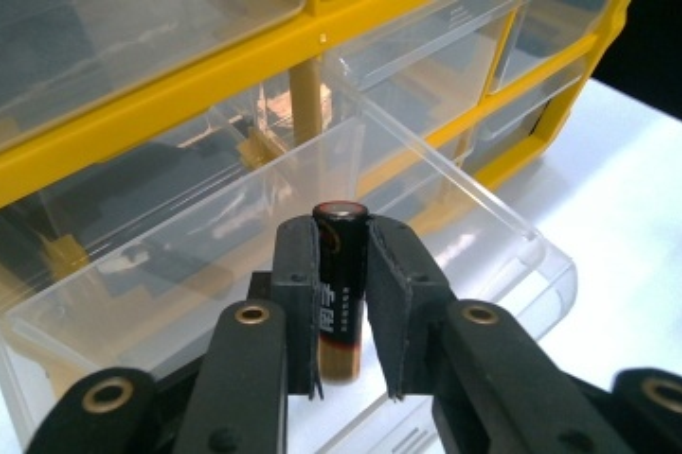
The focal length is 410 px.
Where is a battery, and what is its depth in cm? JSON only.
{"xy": [340, 216], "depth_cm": 10.3}
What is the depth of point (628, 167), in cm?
36.2
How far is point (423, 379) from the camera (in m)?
0.079
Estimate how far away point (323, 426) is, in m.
0.254
